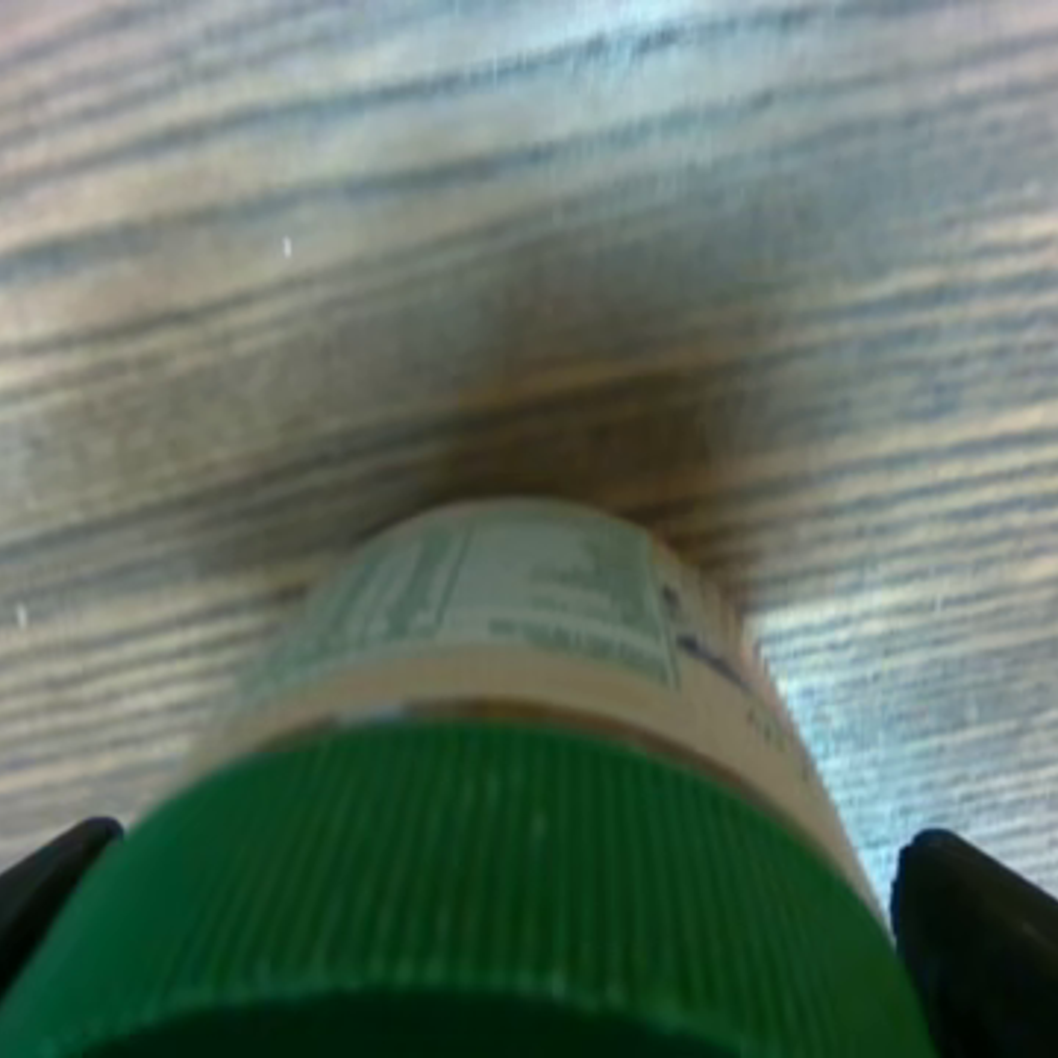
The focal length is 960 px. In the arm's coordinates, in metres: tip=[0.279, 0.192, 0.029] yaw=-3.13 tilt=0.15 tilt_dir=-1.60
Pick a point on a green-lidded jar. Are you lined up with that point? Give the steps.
Green-lidded jar: at (606, 865)
Spot straight below the gripper: (542, 705)
Offset right in the image ≈ 0.003 m
Offset up in the image ≈ 0.024 m (measured in the arm's xy plane; from this camera angle, the point appears below the landing spot)
Image right, in the arm's axes = (cos(yaw), sin(yaw)) = (cos(-3.13), sin(-3.13)) = (-1.000, -0.012)
Image up, in the arm's axes = (-sin(yaw), cos(yaw)) = (0.012, -1.000)
Move = offset right × image right + offset up × image up = 0.003 × (-1.000, -0.012) + 0.024 × (0.012, -1.000) = (-0.003, -0.024) m
Goal = tip + move = (0.279, 0.192) + (-0.003, -0.024) = (0.276, 0.168) m
Distance to move = √((-0.003)² + (-0.024)²) = 0.024 m
Lined up (within 0.02 m)? 0.024 ≥ 0.02, so no
